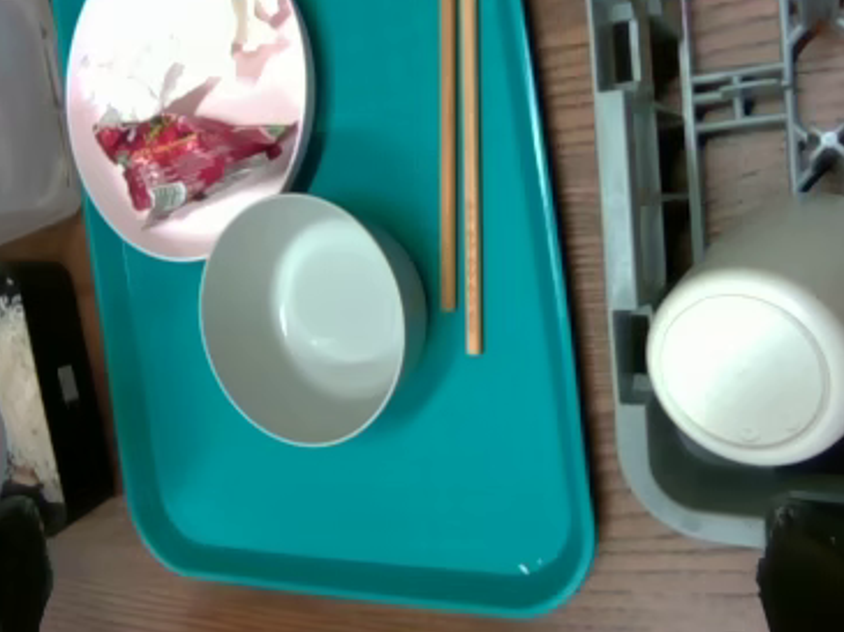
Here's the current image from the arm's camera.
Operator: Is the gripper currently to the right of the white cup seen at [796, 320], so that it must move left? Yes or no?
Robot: no
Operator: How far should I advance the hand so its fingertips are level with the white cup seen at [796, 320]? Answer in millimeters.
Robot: 95 mm
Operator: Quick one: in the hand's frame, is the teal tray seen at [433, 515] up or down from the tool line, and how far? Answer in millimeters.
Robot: 202 mm down
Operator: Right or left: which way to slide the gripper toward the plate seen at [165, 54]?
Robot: left
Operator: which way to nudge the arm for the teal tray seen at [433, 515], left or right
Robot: right
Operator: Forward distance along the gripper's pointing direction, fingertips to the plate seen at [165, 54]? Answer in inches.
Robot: 14.9 in
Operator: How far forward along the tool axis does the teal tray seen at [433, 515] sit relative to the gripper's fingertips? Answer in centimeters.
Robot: 22.4 cm
